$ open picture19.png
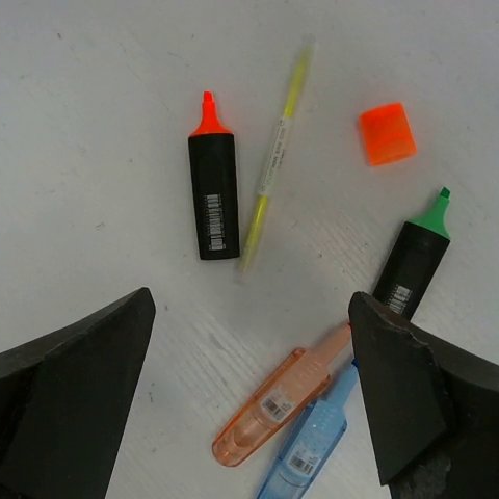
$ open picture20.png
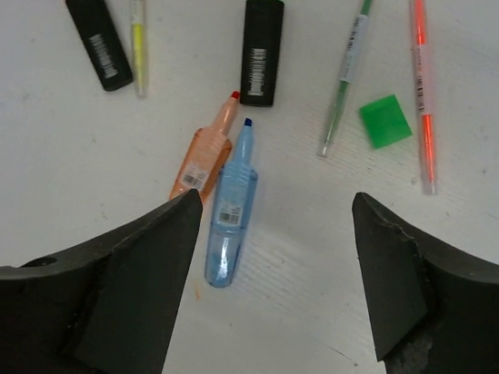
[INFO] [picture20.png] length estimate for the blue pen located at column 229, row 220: 11.5 centimetres
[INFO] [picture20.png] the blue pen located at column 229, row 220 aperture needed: 2.6 centimetres
